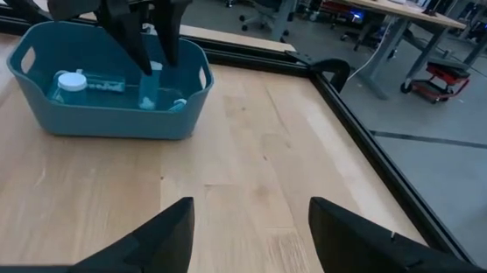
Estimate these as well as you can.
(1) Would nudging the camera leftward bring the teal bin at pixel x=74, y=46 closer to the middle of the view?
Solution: yes
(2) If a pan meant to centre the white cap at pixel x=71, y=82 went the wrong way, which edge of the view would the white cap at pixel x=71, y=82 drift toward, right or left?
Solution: left
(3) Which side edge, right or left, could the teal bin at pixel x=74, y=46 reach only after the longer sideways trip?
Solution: right
